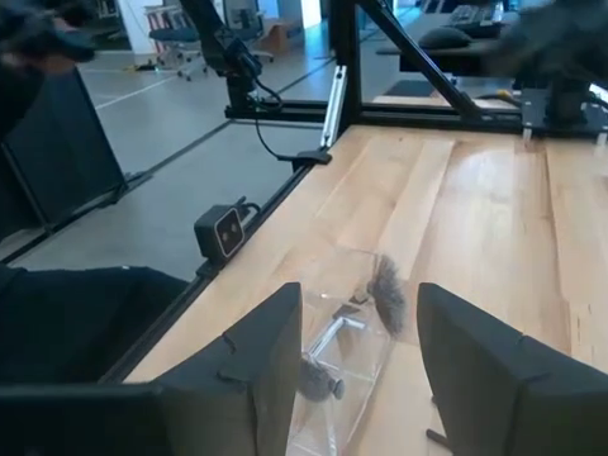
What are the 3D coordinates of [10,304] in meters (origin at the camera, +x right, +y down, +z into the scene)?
(-0.415, 0.109, 0.599)

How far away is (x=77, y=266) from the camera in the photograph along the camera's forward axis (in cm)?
190.8

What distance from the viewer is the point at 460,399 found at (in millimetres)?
80

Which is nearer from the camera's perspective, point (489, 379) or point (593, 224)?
point (489, 379)

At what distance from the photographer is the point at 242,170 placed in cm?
258.9

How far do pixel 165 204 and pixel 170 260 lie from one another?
0.563m

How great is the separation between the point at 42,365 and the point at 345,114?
0.601 meters

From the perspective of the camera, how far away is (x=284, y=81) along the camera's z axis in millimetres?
3841

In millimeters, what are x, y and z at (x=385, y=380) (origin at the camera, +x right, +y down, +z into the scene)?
(63, 118, 313)

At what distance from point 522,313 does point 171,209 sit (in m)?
2.120

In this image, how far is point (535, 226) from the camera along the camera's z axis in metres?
0.453

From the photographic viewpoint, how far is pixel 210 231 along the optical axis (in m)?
0.431

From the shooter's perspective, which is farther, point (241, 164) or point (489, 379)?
point (241, 164)

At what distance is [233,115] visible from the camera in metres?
0.883

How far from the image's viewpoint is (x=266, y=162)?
8.684 ft

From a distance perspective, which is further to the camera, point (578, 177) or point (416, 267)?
point (578, 177)

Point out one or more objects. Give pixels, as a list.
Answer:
- tray (347,342)

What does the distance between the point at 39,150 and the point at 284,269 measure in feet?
6.997
